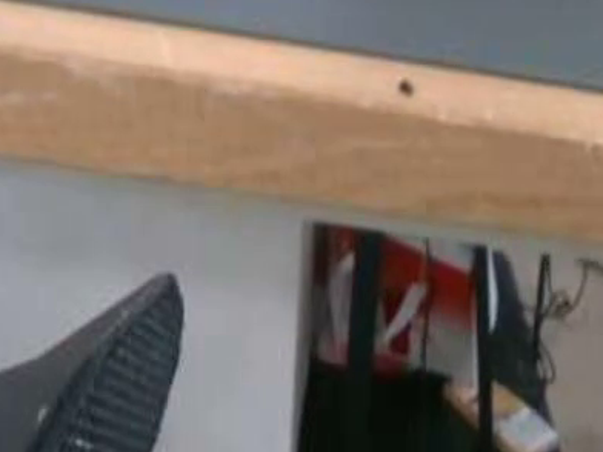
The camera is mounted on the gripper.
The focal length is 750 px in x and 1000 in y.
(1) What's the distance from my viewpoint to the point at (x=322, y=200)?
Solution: 18.4 cm
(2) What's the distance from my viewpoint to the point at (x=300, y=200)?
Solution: 18.6 cm
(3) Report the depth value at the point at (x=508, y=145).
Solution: 17.5 cm
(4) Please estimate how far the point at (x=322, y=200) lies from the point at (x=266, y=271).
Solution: 76.1 cm
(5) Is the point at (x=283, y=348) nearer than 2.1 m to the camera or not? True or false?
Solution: true
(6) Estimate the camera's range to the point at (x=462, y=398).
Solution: 121.4 cm
